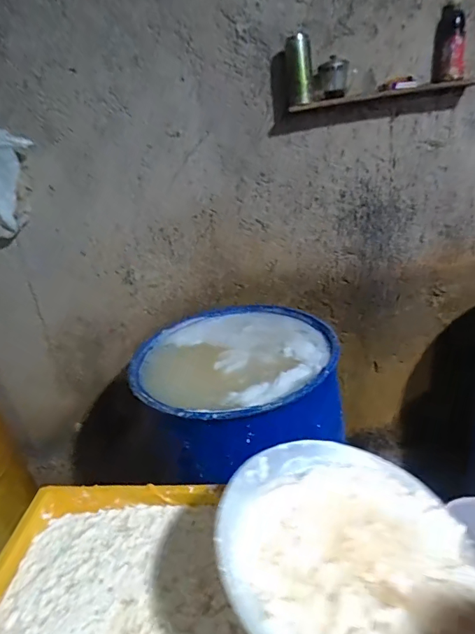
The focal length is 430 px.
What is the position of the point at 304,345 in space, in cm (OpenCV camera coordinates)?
(18.8, 7.9, 121.2)

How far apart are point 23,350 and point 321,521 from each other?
1335mm

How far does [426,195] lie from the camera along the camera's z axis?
134.6cm

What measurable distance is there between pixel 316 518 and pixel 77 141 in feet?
3.710

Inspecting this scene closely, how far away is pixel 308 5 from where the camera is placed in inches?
41.26

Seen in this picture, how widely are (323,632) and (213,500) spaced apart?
31.1cm

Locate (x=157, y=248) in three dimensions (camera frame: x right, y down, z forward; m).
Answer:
(-0.253, -0.217, 1.382)

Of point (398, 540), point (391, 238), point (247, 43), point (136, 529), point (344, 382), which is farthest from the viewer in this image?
point (344, 382)

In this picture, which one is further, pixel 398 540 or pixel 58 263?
pixel 58 263

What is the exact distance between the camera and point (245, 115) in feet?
3.836

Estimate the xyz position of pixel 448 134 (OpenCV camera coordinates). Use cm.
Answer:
(61.7, -53.6, 126.5)

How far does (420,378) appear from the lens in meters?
1.722

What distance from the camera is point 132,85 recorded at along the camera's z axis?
45.31 inches

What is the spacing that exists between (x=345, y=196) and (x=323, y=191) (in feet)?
0.235

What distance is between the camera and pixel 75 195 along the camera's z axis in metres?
1.275

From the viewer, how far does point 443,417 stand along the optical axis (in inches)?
70.64

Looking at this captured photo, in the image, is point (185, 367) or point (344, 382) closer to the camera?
point (185, 367)

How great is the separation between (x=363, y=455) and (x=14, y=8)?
1.277 meters

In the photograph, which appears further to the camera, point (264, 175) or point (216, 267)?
point (216, 267)

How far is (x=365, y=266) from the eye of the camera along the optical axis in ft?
4.743

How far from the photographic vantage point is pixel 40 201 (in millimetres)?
1269

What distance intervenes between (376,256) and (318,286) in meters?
0.212

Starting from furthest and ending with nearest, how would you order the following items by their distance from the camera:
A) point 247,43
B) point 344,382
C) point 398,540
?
1. point 344,382
2. point 247,43
3. point 398,540
